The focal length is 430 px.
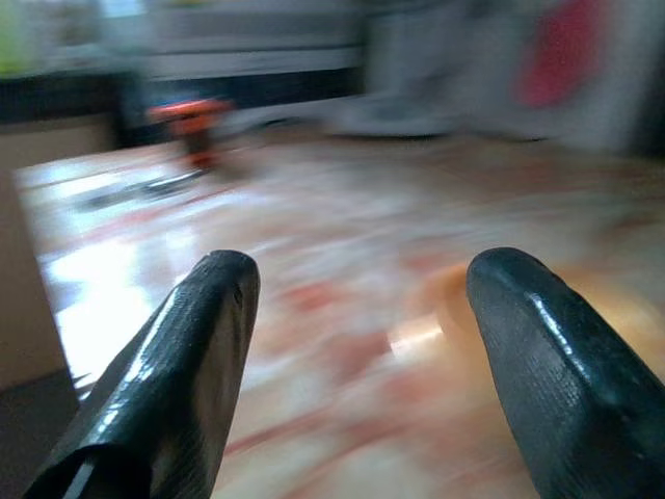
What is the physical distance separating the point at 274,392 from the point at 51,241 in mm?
318

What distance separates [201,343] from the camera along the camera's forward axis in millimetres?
65

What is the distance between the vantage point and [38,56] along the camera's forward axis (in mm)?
912

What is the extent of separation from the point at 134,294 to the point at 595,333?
0.337 metres

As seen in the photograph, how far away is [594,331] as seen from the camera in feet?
0.215

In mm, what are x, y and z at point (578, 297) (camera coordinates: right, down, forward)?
(43, 9, 73)

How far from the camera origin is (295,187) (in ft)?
1.815

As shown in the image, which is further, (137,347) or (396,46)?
(396,46)

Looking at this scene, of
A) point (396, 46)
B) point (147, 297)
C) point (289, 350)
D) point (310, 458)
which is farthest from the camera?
point (396, 46)

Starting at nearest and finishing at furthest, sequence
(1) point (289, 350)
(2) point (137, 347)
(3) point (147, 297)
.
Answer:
(2) point (137, 347), (1) point (289, 350), (3) point (147, 297)

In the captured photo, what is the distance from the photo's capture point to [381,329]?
29.5 centimetres

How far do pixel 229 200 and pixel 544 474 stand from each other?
1.589ft

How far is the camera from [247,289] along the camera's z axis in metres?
0.094

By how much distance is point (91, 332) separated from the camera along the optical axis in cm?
29.2

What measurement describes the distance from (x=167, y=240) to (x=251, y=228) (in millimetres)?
84

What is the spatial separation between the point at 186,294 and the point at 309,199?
17.61 inches

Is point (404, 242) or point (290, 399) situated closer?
point (290, 399)

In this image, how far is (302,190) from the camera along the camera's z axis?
0.545 metres

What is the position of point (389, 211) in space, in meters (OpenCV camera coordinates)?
(0.061, -0.039, 0.479)

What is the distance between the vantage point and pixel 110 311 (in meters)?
0.314

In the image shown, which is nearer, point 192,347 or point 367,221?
point 192,347

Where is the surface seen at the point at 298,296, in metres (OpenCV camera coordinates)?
(-0.029, 0.040, 0.330)

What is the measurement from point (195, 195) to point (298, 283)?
251 mm
